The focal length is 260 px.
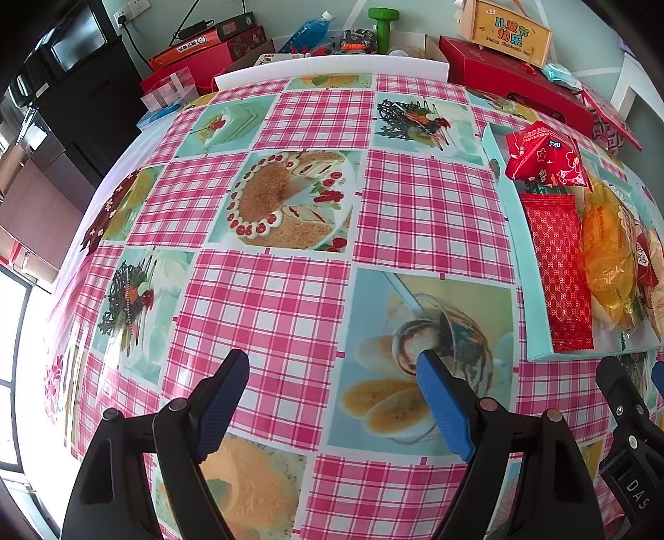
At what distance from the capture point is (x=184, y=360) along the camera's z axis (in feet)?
0.528

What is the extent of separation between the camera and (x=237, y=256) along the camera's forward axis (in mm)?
188

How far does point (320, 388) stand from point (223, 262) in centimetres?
12.0

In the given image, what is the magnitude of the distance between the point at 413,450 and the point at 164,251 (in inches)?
10.10

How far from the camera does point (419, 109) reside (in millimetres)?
240

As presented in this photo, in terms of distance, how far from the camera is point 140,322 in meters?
0.178

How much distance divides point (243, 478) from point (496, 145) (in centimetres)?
33.4

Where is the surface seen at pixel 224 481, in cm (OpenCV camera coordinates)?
(-7.2, 13.2, 12.3)

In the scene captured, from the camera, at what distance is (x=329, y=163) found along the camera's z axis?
0.216m

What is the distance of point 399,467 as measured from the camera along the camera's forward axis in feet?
0.395

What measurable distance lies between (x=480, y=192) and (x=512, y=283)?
89 mm

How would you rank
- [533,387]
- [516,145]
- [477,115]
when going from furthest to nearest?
[477,115] > [516,145] > [533,387]

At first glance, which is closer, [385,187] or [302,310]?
[302,310]

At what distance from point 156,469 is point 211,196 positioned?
251 millimetres

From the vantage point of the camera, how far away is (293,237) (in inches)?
7.45

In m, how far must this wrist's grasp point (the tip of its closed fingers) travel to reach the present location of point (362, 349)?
0.030

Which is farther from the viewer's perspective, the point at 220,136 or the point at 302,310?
the point at 220,136

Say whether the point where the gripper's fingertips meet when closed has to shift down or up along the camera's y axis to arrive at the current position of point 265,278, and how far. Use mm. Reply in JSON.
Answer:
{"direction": "up", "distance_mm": 40}

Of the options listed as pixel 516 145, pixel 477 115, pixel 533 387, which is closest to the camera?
pixel 533 387

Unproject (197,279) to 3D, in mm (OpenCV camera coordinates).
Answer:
(-107, -5, 186)

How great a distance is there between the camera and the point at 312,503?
0.377 ft

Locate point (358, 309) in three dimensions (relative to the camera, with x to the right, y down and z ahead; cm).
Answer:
(1.8, 1.5, 16.3)

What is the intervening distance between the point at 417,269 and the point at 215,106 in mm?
370

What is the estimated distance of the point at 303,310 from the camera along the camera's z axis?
0.166 meters

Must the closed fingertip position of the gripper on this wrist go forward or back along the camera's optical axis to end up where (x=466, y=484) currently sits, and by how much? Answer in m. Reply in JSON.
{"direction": "back", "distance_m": 0.091}

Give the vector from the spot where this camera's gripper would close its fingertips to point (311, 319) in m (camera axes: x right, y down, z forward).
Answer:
(-0.013, -0.013, 0.033)

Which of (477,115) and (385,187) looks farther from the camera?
(477,115)
